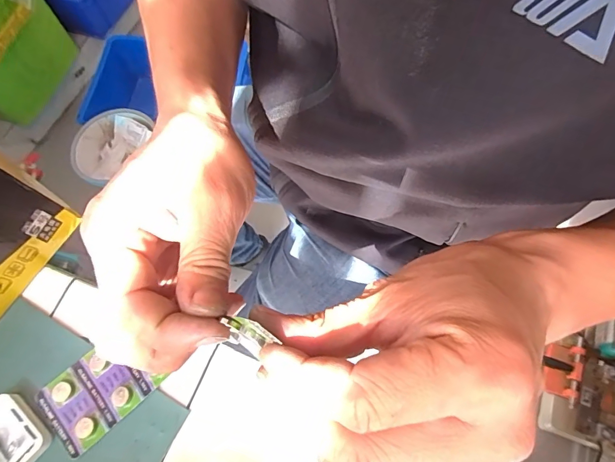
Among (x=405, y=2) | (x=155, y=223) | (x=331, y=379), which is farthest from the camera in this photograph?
(x=155, y=223)

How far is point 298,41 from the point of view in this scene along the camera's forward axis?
25.7cm

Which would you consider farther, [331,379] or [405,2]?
[405,2]

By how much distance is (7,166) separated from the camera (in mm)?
240

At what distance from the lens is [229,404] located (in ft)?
0.826

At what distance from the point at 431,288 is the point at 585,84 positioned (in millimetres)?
90

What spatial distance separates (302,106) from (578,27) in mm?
164

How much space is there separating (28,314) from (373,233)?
0.287m

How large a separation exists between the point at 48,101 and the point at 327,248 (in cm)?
118.4

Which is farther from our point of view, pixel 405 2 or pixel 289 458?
pixel 289 458

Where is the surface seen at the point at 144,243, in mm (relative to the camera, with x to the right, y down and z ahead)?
(-68, 5, 165)

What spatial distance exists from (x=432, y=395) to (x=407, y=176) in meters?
0.136

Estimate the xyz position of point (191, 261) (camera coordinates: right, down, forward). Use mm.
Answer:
(-48, 13, 165)

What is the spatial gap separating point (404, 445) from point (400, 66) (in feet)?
0.456

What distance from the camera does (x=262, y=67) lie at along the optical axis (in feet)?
0.965

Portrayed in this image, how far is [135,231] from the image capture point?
166 mm

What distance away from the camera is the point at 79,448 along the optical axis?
0.800 ft

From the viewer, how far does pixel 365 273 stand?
0.413 m

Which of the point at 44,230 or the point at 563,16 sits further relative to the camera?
the point at 44,230

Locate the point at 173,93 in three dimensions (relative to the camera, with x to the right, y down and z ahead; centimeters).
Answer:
(-7.0, -7.2, 20.8)

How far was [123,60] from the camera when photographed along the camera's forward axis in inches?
47.65

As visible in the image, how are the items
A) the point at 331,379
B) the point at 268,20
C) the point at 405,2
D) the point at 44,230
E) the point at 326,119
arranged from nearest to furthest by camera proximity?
1. the point at 331,379
2. the point at 405,2
3. the point at 326,119
4. the point at 44,230
5. the point at 268,20

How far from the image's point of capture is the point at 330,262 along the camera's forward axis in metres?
0.415
